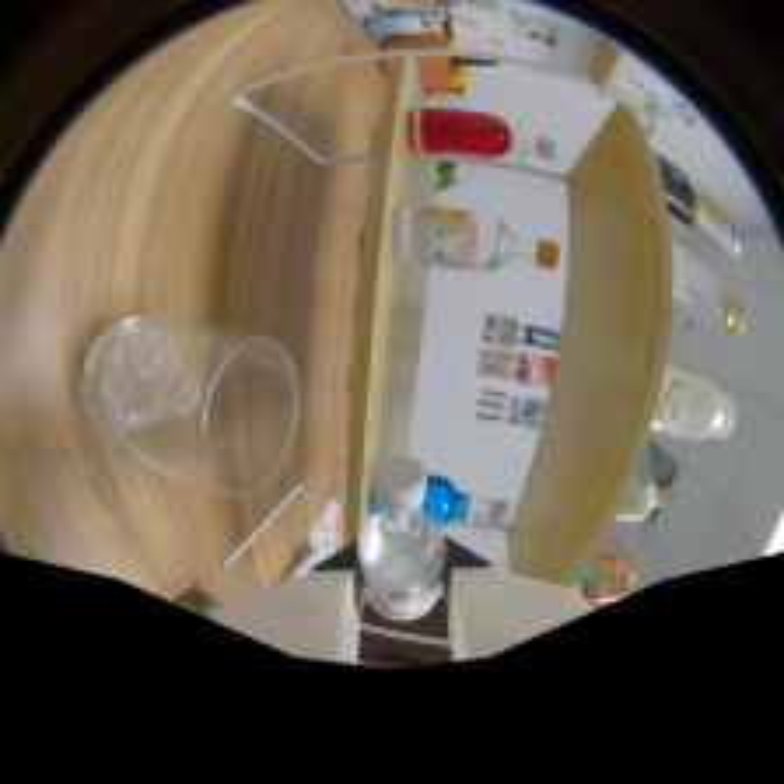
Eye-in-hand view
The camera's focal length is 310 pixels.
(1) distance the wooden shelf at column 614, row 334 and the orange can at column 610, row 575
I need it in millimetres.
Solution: 212 millimetres
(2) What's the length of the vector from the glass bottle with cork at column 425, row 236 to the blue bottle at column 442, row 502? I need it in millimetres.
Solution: 166 millimetres
